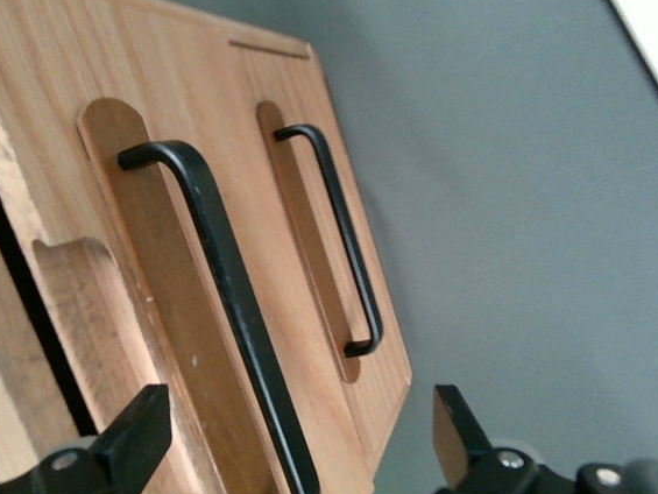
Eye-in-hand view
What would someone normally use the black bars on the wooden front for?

Pulling it open

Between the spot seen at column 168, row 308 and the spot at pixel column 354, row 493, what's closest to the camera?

spot seen at column 168, row 308

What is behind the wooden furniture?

There is a plain, bluish-grey surface behind it.

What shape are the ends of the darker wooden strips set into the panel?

Rounded

